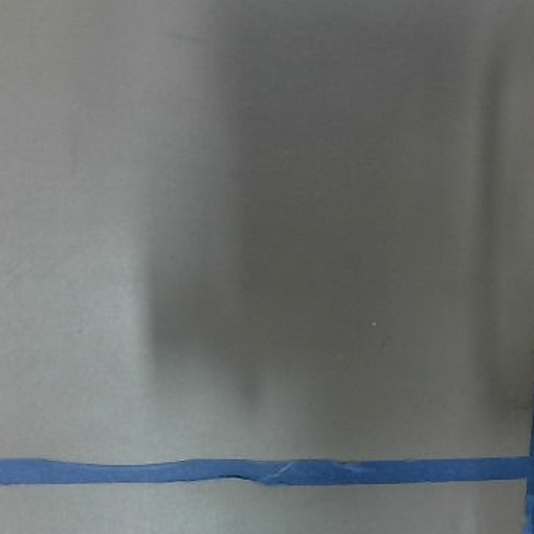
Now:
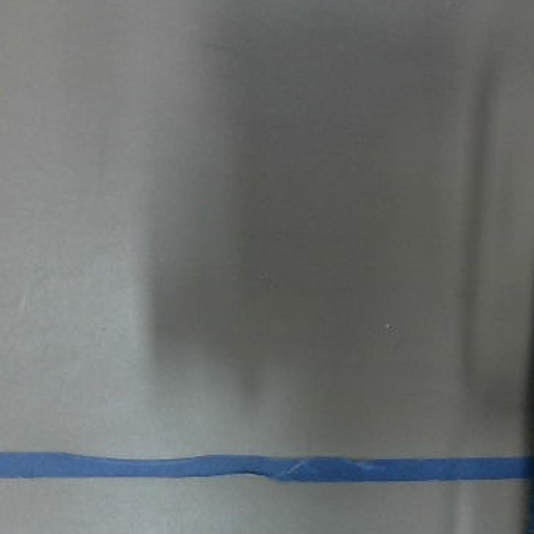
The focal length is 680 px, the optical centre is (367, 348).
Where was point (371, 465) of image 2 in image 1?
[360, 467]
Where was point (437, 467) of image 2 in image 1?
[429, 468]
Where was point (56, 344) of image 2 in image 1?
[31, 347]
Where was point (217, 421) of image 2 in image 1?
[200, 425]
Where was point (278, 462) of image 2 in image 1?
[263, 466]
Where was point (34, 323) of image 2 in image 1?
[8, 326]
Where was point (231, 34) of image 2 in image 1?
[205, 23]
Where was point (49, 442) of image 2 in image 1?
[26, 448]
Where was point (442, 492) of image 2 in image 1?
[434, 494]
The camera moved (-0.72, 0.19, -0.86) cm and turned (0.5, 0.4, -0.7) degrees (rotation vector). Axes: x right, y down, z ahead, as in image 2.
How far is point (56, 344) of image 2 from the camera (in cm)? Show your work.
Match in image 1: (31, 347)
Lens distortion: small
Without the rotation = (31, 347) rotated by (-0.5, -0.4, 0.7) degrees = (25, 349)
Disparity in x = 25 - 56 = -31 px
Pixels from centre = 25 - 367 = -342 px
Depth = (focal length * move right - pixels from centre * move ahead) / disparity = (680 * (-0.72) - (-342) * (-0.86)) / (-31) = (-489.6 - 294.12) / (-31) = -783.72 / (-31) = 25.3 cm
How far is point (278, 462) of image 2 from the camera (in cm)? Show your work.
Match in image 1: (263, 466)
Lens distortion: small
Without the rotation = (263, 466) rotated by (-0.5, -0.4, 0.7) degrees = (256, 471)
Disparity in x = 256 - 278 = -22 px
Pixels from centre = 256 - 367 = -111 px
Depth = (focal length * move right - pixels from centre * move ahead) / disparity = (680 * (-0.72) - (-111) * (-0.86)) / (-22) = (-489.6 - 95.46) / (-22) = -585.06 / (-22) = 26.6 cm
